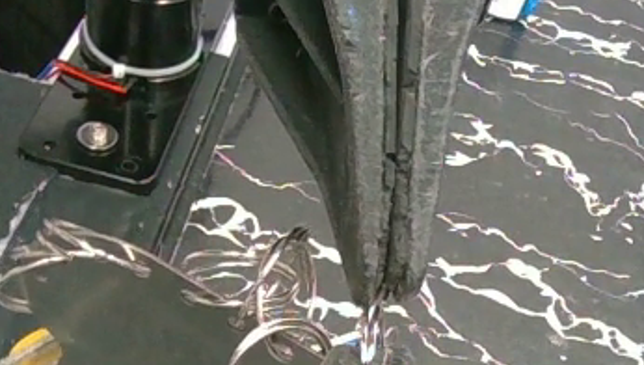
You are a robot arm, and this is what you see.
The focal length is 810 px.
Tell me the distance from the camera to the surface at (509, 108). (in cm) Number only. 54.7
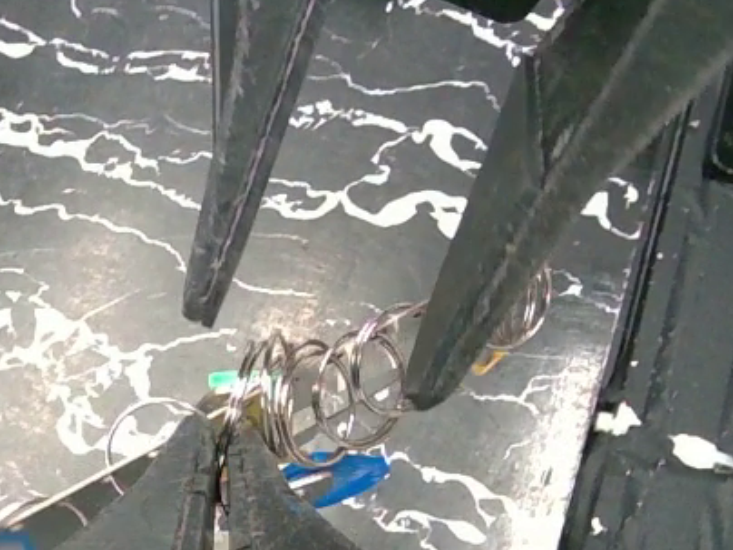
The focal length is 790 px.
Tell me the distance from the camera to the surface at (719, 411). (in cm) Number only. 35.0
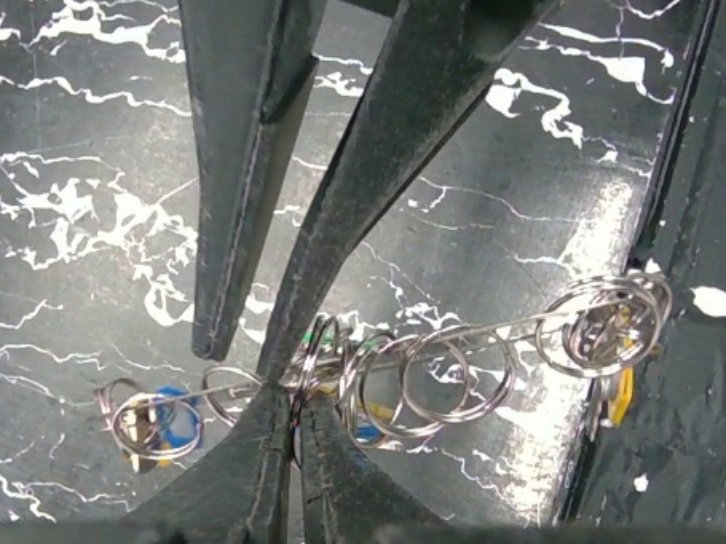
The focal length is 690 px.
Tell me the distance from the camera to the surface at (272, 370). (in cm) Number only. 13.2
